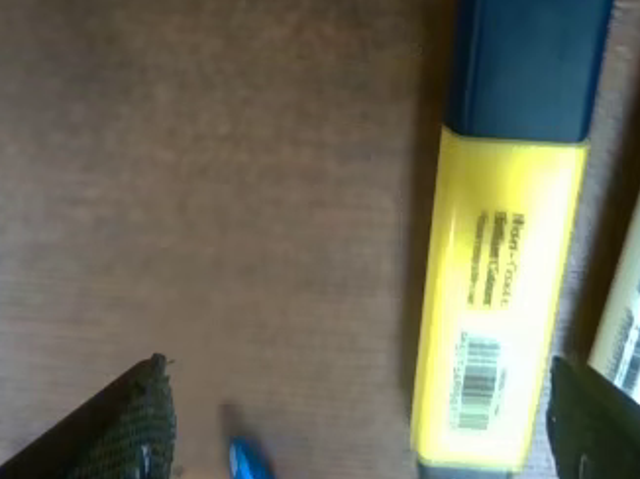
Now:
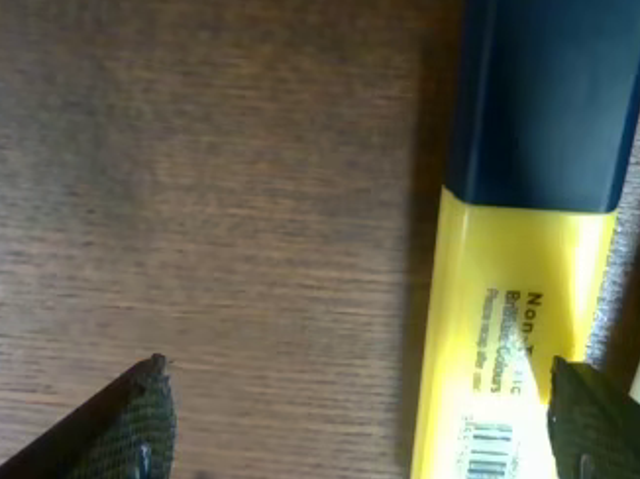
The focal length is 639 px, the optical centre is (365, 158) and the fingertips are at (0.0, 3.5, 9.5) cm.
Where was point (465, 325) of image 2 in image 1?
[460, 245]
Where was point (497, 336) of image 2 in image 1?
[488, 253]
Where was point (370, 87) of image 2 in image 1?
[381, 48]
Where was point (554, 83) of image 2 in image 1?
[533, 36]
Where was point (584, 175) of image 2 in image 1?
[558, 113]
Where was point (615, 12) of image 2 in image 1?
out of view
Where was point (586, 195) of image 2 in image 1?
[561, 130]
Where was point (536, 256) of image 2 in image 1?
[520, 183]
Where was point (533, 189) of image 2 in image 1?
[517, 125]
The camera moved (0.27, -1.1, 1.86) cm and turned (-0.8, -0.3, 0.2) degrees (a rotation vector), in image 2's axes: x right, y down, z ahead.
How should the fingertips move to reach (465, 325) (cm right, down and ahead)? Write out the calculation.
Same point in image 1: (460, 245)
Lens distortion: small
With the camera's turn undone = (460, 245) rotated by (0.8, 0.3, -0.2) degrees = (464, 236)
Parallax in y = 236 - 325 = -89 px
Pixels from centre = 236 - 158 = 78 px
Depth = (focal length * move down - pixels from centre * move ahead) / parallax = (639 * (-1.1) - 78 * 1.86) / (-89) = (-702.9 - 145.08) / (-89) = -847.98 / (-89) = 9.5 cm
Right of the camera = (x - centre x) * depth / focal length = (465 - 365) * 9.5 / 639 = 1.5 cm
Down from the camera = (y - centre y) * depth / focal length = (325 - 158) * 9.5 / 639 = 2.5 cm
Offset = (right, down, depth) - fingertips = (1.5, 2.5, 9.5) - (0.0, 3.5, 9.5) = (1.5, -1.0, 0.0) cm
Between the fingers? yes
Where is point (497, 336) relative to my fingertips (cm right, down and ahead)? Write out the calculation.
Same point in image 1: (488, 253)
Lens distortion: small
With the camera's turn undone = (488, 253) rotated by (0.8, 0.3, -0.2) degrees = (492, 244)
Parallax in y = 244 - 336 = -92 px
Pixels from centre = 244 - 158 = 86 px
Depth = (focal length * move down - pixels from centre * move ahead) / parallax = (639 * (-1.1) - 86 * 1.86) / (-92) = (-702.9 - 159.96) / (-92) = -862.86 / (-92) = 9.4 cm
Right of the camera = (x - centre x) * depth / focal length = (497 - 365) * 9.4 / 639 = 1.9 cm
Down from the camera = (y - centre y) * depth / focal length = (336 - 158) * 9.4 / 639 = 2.6 cm
Offset = (right, down, depth) - fingertips = (1.9, 2.6, 9.4) - (0.0, 3.5, 9.5) = (1.9, -0.9, -0.1) cm
Between the fingers? yes
